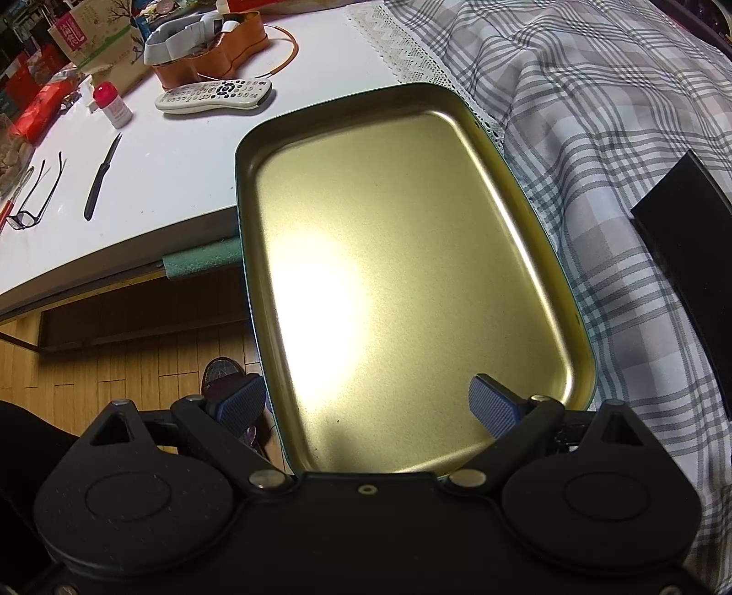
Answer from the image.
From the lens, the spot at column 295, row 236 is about 25.6 cm away.
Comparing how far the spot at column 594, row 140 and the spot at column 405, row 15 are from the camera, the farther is the spot at column 405, row 15.
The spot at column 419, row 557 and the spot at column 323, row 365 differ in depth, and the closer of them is the spot at column 419, row 557.
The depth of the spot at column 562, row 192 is 21.2 cm.
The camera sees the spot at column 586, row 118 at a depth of 20.2 cm.
